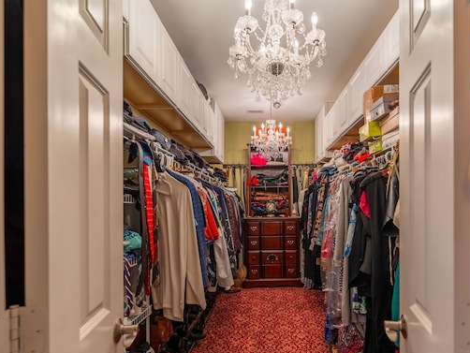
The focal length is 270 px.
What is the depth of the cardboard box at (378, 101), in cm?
197.1
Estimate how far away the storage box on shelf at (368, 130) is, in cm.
195.2
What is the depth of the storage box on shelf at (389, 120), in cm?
169.3
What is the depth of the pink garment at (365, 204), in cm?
150.9
